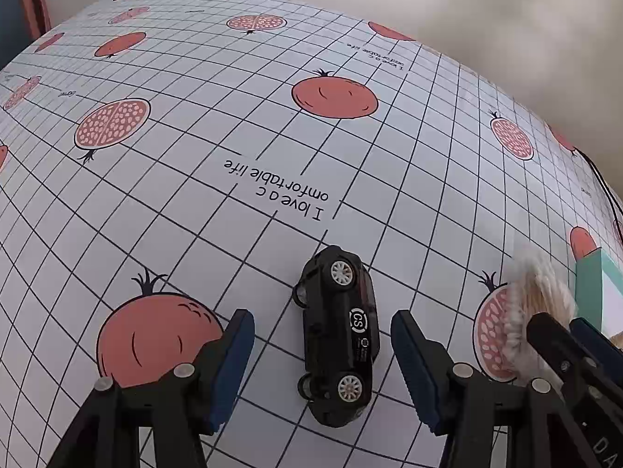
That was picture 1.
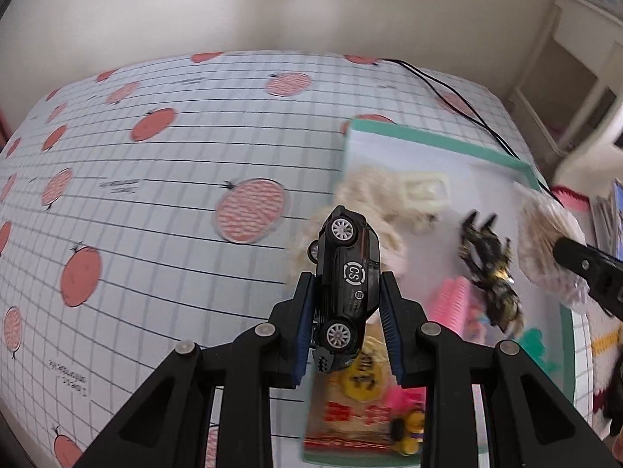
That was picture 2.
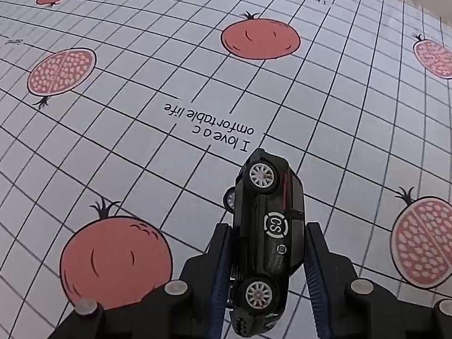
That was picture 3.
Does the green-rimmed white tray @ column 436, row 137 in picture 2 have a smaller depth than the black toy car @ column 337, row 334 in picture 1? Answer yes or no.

No

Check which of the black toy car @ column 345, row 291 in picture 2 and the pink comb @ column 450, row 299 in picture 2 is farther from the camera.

The pink comb

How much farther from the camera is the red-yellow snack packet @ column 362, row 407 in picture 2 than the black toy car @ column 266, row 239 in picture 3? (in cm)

2.6 centimeters

